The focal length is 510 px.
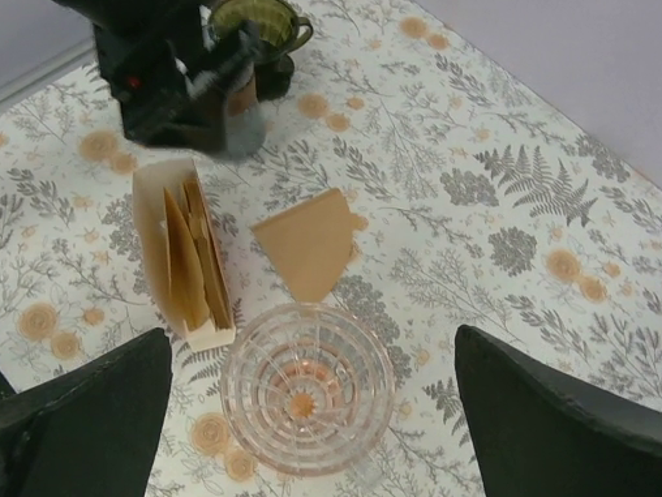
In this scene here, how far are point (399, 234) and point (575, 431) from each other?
513 mm

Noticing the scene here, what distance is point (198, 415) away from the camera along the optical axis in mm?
486

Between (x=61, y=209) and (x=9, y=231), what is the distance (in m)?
0.059

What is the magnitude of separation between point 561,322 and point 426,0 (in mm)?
481

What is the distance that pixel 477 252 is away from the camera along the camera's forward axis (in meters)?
0.588

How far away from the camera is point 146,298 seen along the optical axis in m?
0.531

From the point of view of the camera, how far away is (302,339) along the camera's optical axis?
0.343 m

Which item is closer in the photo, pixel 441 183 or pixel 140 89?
pixel 140 89

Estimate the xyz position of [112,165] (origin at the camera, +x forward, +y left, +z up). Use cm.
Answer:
(59.7, 25.7, 9.8)

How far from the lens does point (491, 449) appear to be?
0.389ft

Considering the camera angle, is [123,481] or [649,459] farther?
[123,481]

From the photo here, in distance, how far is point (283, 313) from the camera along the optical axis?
32.7 centimetres

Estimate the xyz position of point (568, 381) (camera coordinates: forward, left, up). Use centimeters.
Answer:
(10.0, -4.7, -2.6)

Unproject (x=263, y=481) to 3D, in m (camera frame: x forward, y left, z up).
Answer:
(0.465, 0.063, -0.219)

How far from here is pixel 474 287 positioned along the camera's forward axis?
56.9 cm

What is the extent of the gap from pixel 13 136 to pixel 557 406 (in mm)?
684

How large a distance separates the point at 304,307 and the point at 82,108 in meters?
0.465

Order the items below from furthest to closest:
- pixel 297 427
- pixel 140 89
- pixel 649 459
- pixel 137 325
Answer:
pixel 137 325 > pixel 297 427 > pixel 140 89 > pixel 649 459

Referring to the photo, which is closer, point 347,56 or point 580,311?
point 580,311

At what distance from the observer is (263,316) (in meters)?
0.323

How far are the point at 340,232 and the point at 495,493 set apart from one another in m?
0.474

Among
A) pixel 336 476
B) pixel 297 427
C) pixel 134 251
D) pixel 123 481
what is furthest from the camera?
pixel 134 251

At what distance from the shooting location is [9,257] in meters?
0.537
